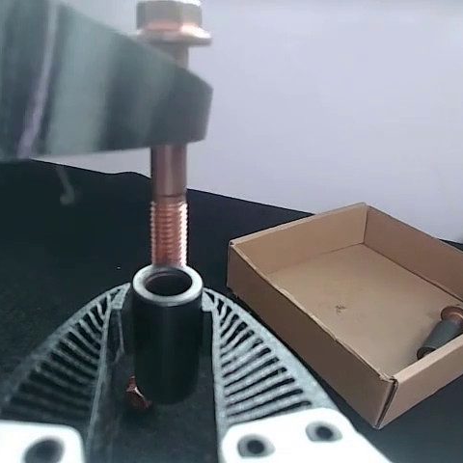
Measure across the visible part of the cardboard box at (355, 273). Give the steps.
True span ≈ 16.1 cm
Endpoints: (298, 220), (460, 373)
Apparent span = sqrt((460 - 298)^2 + (373 - 220)^2) = 223 px
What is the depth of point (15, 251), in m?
0.42
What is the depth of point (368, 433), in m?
0.25
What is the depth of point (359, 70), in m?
0.40
